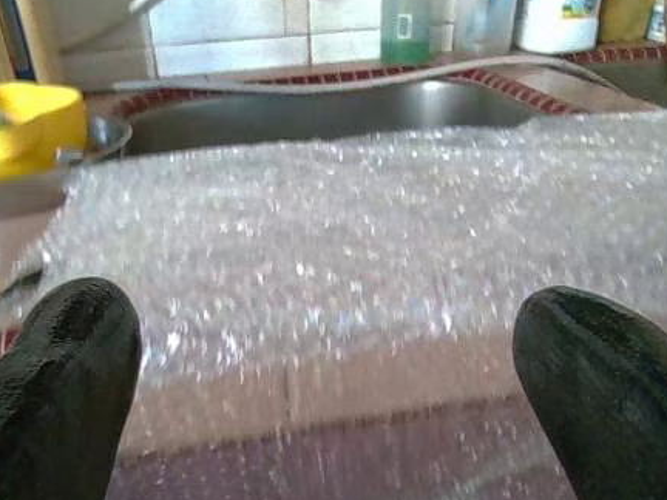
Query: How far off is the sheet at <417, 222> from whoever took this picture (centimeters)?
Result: 30.9 cm
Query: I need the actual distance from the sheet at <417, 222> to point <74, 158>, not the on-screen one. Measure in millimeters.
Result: 228 mm
